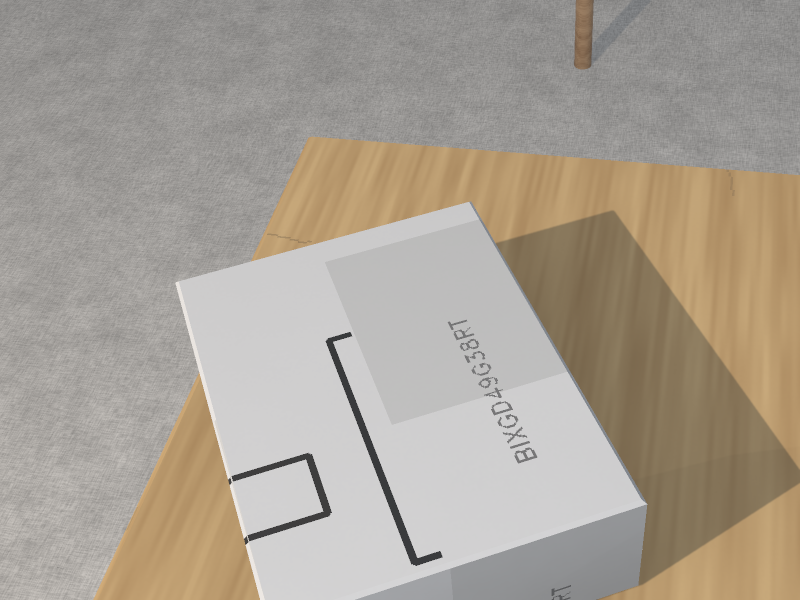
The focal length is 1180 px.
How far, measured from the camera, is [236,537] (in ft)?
0.803

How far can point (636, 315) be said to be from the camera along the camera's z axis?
280 millimetres

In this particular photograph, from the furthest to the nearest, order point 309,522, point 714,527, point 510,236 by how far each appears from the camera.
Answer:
point 510,236 → point 714,527 → point 309,522

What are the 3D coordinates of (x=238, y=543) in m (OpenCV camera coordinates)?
(-0.033, 0.050, 0.244)

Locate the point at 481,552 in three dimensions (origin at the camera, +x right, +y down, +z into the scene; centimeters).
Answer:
(1.4, 4.4, 20.4)

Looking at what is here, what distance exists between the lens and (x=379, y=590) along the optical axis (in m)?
0.201

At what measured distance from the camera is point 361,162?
331mm

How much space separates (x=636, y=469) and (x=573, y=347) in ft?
0.122

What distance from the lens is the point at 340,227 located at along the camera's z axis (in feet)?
1.022

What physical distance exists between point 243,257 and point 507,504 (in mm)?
1473

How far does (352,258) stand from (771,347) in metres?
0.098

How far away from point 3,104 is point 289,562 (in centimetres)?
193.0

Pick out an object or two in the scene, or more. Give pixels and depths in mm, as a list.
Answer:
- box (407, 424): 226 mm

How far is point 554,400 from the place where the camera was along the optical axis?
227 mm

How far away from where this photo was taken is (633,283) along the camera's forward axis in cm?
28.8

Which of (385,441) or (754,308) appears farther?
(754,308)

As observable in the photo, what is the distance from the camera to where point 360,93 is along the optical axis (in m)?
1.921

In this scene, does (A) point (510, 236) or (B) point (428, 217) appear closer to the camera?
(B) point (428, 217)
